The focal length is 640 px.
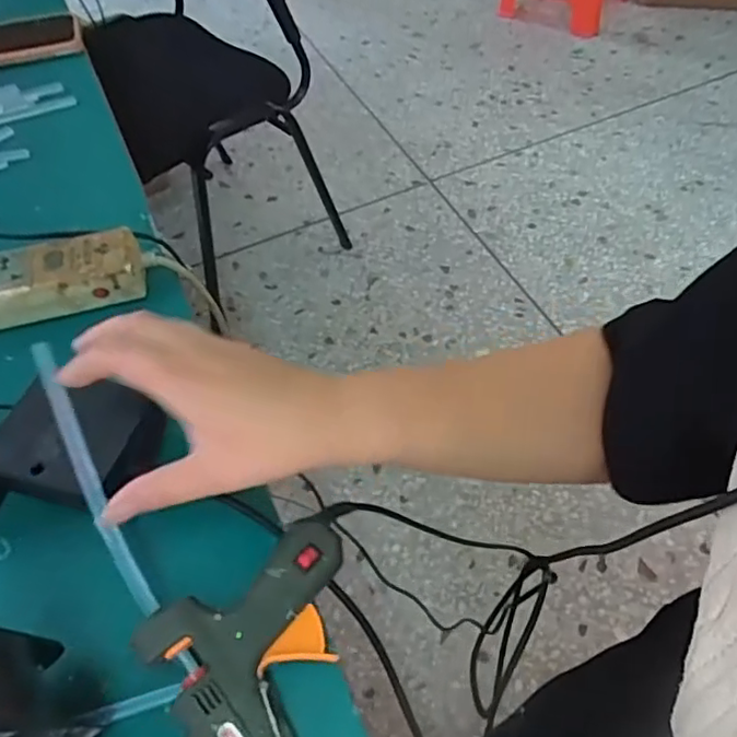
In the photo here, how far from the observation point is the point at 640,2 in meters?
2.012

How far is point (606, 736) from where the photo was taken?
1.442 ft

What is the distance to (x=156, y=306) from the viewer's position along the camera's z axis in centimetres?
53.2

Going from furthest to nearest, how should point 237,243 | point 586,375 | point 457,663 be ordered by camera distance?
1. point 237,243
2. point 457,663
3. point 586,375

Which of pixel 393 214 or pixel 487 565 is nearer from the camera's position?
pixel 487 565

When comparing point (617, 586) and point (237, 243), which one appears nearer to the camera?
point (617, 586)

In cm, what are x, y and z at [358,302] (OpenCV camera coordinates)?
(-1.7, -14.9, 145.8)

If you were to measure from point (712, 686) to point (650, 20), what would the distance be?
234.2cm

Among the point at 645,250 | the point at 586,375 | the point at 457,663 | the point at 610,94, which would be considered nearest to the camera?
the point at 586,375

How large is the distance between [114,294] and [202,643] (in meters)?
0.283

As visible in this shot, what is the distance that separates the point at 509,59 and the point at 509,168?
448 millimetres

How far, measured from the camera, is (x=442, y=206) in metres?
1.594

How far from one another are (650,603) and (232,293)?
3.444ft

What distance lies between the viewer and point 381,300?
145.4 centimetres

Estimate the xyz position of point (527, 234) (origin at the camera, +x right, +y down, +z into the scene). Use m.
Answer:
(0.390, -0.326, 1.525)

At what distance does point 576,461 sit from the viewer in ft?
1.246

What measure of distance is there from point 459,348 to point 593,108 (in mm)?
943

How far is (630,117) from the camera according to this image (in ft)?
5.754

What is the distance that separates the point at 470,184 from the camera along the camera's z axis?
5.376 ft

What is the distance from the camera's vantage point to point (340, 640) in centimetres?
106.9

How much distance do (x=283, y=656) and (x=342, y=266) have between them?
123.8cm

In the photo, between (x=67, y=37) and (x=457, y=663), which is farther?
(x=457, y=663)

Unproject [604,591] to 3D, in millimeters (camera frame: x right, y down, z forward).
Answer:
(400, 376, 1048)
